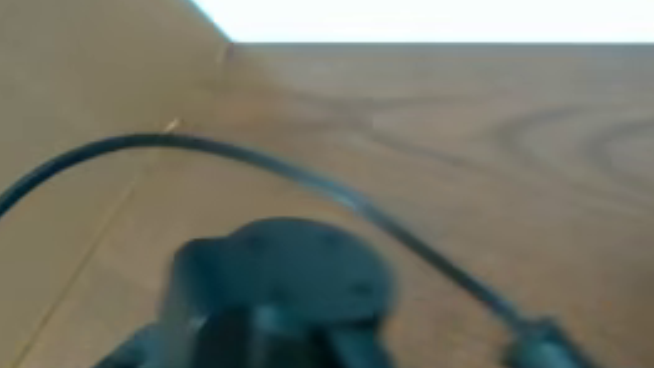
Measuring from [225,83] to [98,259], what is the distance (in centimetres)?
28.0

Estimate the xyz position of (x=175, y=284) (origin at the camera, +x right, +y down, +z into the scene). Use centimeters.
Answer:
(-4.8, 3.2, 24.9)

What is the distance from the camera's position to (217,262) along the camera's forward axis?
0.807 ft

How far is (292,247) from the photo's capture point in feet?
0.868

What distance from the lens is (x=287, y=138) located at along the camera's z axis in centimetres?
90.9

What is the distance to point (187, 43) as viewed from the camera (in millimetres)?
1085

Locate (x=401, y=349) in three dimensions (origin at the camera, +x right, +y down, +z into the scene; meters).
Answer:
(0.059, 0.133, 0.639)

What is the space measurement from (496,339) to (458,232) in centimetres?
11.3

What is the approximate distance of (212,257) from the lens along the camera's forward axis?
24.8cm

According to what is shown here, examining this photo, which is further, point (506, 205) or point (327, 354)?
point (506, 205)

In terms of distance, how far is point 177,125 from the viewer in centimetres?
108.0

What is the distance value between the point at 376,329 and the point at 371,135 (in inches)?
23.10

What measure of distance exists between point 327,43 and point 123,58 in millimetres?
264

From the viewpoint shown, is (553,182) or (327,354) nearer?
(327,354)

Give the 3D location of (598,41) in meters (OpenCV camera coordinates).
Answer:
(0.228, -0.119, 0.710)

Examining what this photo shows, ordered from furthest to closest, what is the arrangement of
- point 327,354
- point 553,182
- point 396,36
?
point 396,36
point 553,182
point 327,354

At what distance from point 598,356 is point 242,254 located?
0.365 m

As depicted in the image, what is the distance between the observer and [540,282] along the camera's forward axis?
0.602 metres

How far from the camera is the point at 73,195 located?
1.011m

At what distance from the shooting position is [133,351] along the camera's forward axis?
0.284 meters

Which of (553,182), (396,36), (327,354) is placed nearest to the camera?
(327,354)

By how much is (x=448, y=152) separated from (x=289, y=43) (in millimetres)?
359
